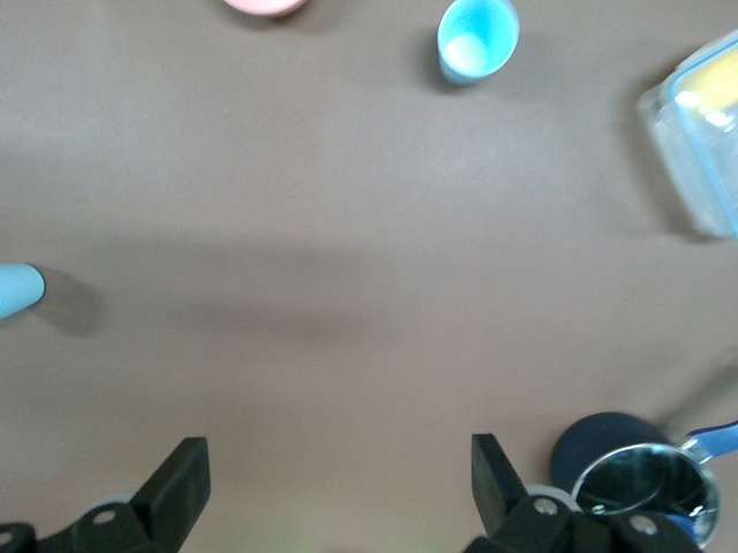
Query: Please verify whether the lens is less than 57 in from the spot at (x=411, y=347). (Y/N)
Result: Y
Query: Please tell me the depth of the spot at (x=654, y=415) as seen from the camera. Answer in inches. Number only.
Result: 23.2
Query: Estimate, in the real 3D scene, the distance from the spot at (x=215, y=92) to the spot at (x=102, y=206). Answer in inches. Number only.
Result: 8.3
